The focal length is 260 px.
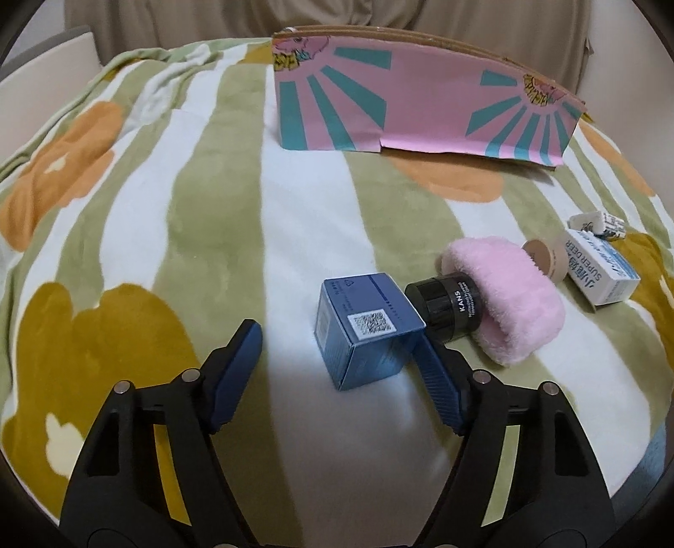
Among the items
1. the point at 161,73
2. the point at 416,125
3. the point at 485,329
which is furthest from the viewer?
the point at 161,73

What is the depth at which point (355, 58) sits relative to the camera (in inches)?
5.53

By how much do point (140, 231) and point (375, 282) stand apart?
0.165 meters

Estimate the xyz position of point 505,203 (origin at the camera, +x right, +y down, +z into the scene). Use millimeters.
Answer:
(145, -49, 188)

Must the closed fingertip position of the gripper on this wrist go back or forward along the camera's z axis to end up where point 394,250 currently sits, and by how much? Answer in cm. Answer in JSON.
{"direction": "forward", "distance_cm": 2.5}

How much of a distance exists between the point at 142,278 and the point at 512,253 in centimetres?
22.4

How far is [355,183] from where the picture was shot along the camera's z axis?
183 millimetres

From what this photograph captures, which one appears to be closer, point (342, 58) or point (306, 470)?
point (306, 470)

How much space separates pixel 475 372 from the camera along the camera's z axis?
0.240 ft

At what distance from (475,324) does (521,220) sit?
12.9 cm

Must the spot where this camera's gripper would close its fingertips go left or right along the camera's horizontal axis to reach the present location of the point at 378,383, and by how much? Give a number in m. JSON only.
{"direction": "right", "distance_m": 0.018}

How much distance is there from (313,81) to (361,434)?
0.212 metres

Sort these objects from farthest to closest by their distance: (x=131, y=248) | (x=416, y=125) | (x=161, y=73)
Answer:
(x=161, y=73) → (x=416, y=125) → (x=131, y=248)

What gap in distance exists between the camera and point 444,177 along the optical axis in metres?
0.197

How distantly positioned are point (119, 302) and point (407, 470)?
17.7 cm

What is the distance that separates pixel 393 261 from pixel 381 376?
0.230 ft

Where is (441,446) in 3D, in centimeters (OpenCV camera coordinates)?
(4.4, 7.9, 8.4)

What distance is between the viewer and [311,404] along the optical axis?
0.318 feet

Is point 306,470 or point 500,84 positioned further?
point 500,84

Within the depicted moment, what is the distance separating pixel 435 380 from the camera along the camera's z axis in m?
0.083

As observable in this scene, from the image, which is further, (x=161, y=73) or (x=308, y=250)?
(x=161, y=73)

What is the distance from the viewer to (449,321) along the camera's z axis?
110 mm

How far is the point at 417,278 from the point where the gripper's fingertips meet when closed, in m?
0.054

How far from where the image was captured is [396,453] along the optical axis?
83 millimetres

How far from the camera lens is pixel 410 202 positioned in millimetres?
179

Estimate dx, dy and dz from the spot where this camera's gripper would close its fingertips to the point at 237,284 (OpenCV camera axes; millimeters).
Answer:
(-54, -21, 3)

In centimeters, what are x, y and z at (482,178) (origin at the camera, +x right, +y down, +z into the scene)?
(13.1, -7.4, 20.2)
